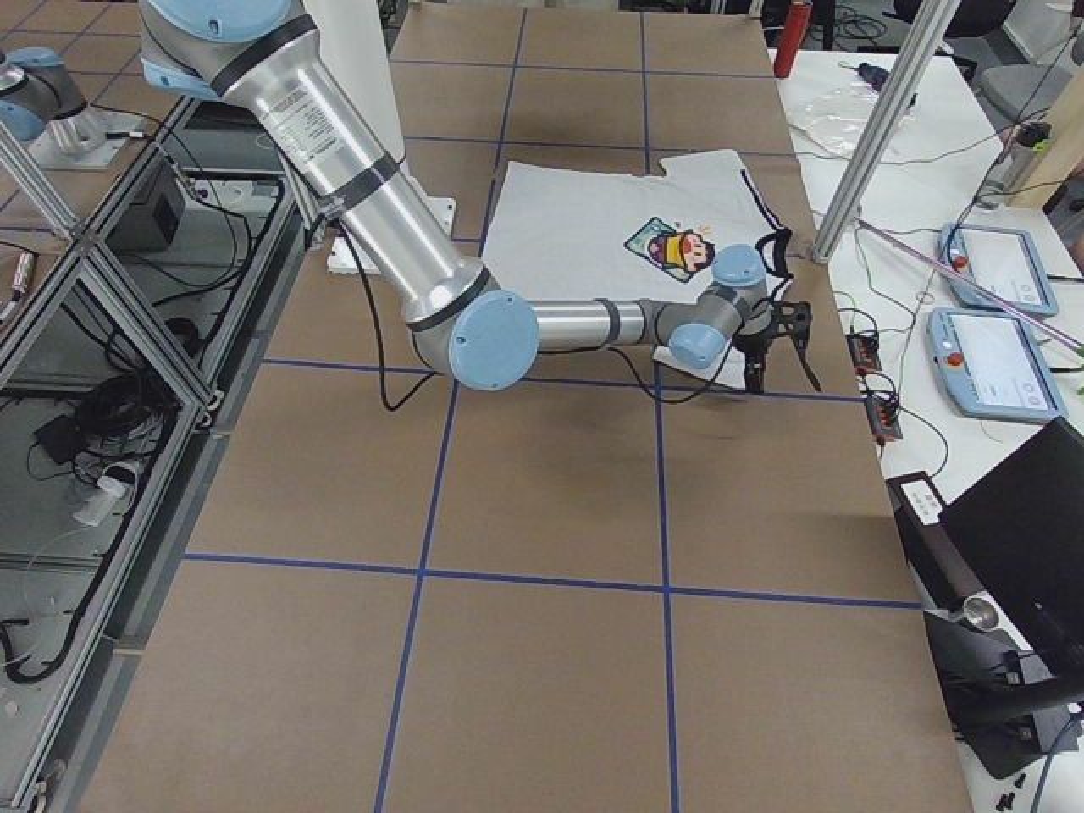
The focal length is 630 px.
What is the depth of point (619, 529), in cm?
106.2
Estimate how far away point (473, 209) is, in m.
1.545
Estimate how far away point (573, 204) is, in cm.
155.5
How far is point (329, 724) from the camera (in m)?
0.895
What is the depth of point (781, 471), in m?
1.129
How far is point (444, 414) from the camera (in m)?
1.196
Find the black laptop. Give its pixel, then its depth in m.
(1017, 532), 0.878 m
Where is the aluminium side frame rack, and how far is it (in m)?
(124, 319), 1.729 m
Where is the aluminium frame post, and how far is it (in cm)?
(929, 26), 101.3 cm
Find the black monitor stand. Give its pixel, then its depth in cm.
(1006, 702), 88.7 cm
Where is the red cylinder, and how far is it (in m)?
(796, 26), 1.979 m
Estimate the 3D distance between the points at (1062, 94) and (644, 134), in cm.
101.8
